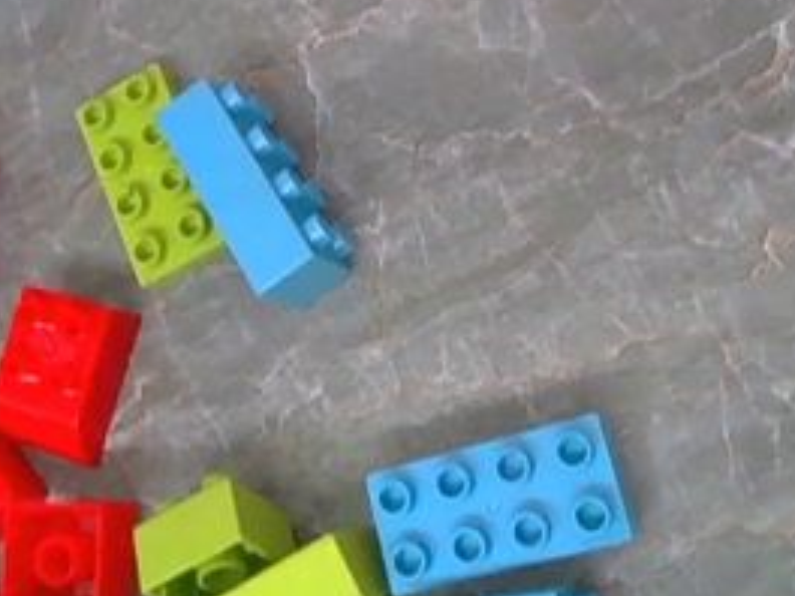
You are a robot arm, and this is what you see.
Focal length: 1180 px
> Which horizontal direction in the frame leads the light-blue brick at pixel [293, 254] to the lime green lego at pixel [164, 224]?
left
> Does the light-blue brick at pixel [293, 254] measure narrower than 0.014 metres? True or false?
False
